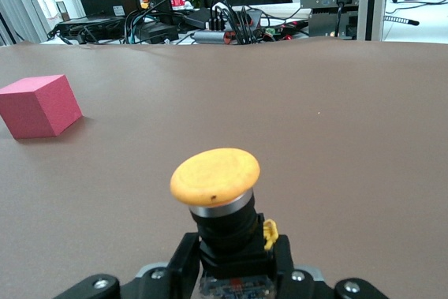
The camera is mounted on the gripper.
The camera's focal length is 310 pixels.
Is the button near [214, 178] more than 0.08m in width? No
